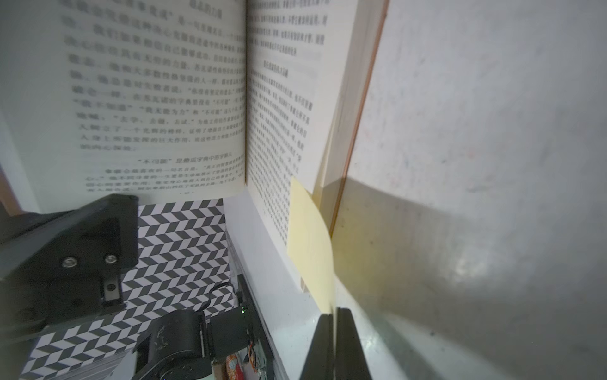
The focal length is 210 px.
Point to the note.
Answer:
(310,240)

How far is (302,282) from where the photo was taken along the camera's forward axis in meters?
0.15

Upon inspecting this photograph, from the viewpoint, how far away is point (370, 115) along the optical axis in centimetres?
7.5

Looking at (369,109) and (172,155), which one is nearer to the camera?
(369,109)

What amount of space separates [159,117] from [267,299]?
0.21 meters

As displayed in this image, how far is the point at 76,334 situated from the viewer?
500mm

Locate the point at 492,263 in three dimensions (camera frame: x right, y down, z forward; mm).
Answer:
(44, 15, 52)

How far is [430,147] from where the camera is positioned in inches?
2.36

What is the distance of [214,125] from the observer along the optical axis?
163 mm

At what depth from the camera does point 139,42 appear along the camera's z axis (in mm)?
120

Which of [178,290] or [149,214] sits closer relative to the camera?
[149,214]

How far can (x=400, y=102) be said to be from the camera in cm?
6.6

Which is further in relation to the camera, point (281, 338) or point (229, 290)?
point (229, 290)

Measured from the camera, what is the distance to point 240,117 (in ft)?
0.58

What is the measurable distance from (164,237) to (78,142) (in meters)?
0.49

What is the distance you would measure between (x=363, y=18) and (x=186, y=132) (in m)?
0.14

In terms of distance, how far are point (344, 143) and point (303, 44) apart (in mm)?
47

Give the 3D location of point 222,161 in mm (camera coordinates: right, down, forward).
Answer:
(-78, -27, 182)
